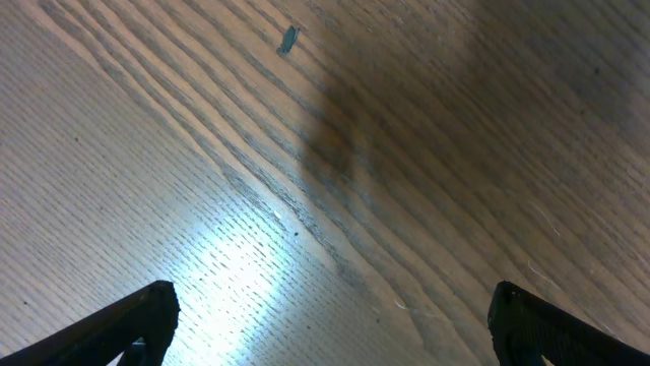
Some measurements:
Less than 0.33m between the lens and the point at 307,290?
Yes

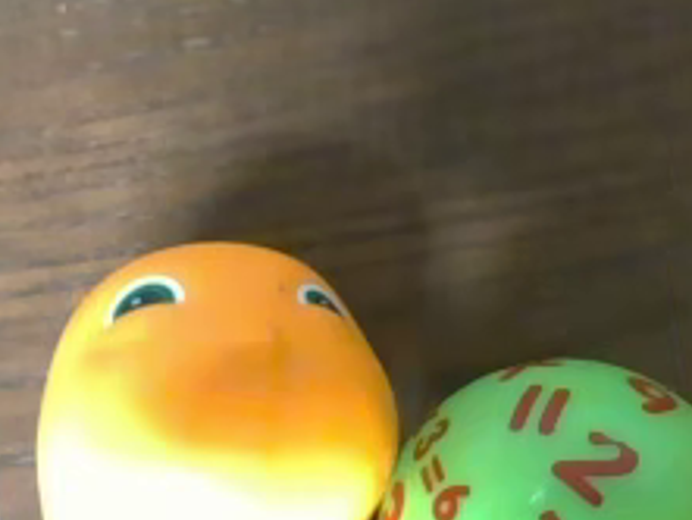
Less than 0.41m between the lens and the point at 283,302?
Yes

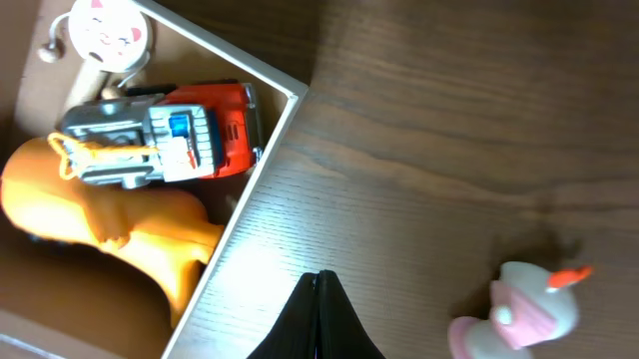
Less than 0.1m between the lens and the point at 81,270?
No

